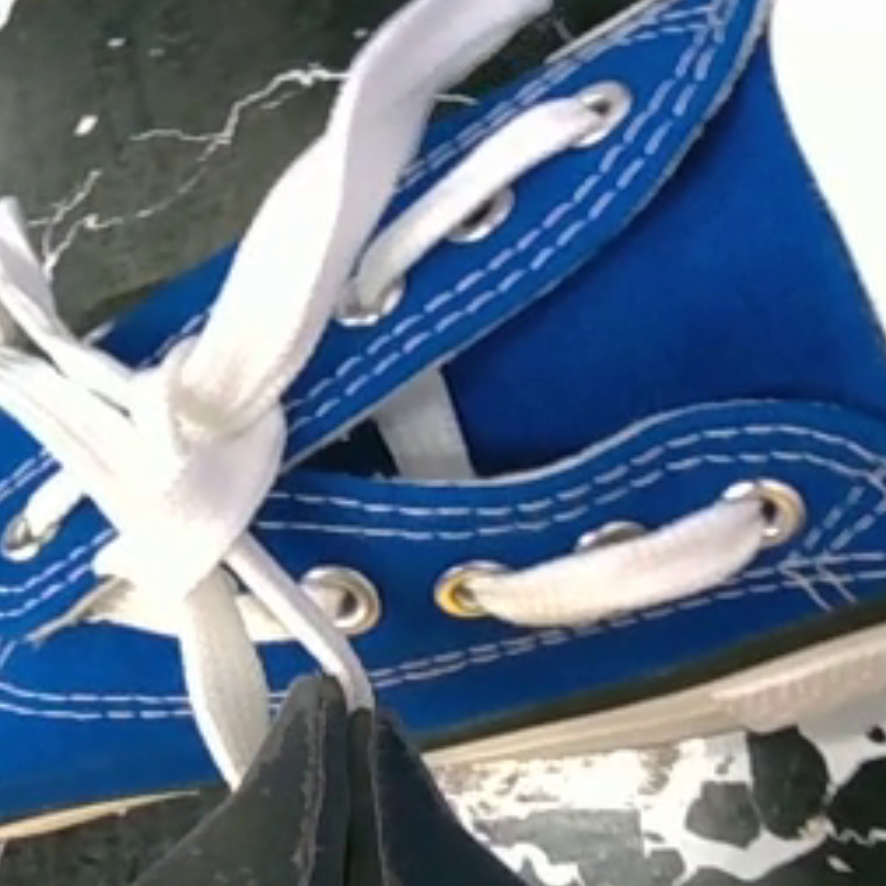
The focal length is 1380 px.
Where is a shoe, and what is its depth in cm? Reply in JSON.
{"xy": [688, 386], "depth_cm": 15.6}
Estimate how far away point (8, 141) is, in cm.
25.5
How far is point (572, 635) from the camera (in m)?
0.166
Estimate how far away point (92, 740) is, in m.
0.178
